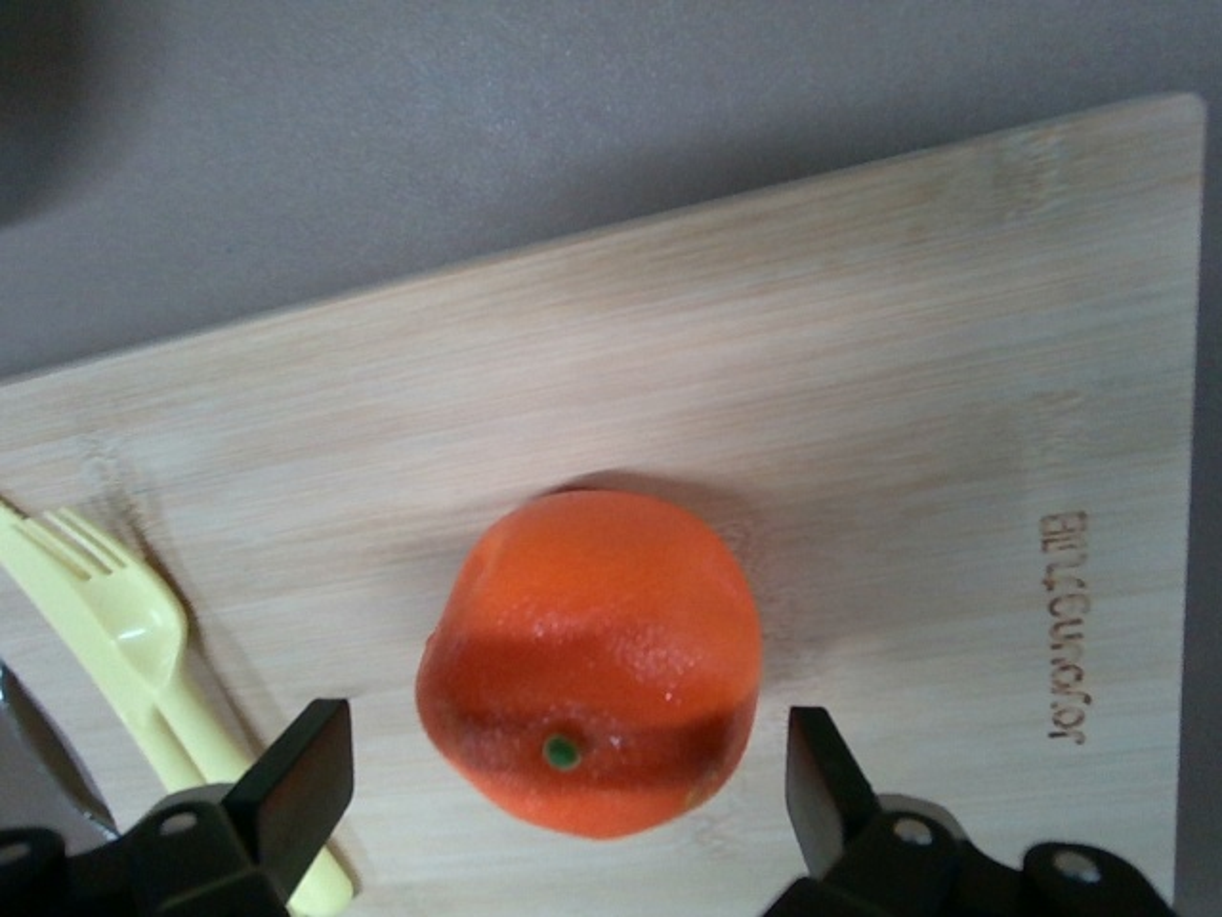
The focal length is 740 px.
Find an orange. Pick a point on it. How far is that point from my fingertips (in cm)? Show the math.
Where the fingertips would meet: pixel (570, 746), depth: about 16.4 cm
Orange: pixel (589, 660), depth: about 13.8 cm
Forward = object depth - fingertip depth = 13.8 - 16.4 = -2.6 cm
Right of the fingertips: about 0.5 cm
Down from the fingertips: about -2.6 cm
Straight-line distance = sqrt(forward^2 + right^2 + down^2) = sqrt((-2.6)^2 + 0.5^2 + (-2.6)^2) = 3.7 cm
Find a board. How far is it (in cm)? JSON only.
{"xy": [917, 423], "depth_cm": 16.8}
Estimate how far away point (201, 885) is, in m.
0.087
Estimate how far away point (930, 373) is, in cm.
16.3
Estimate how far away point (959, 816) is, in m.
0.210
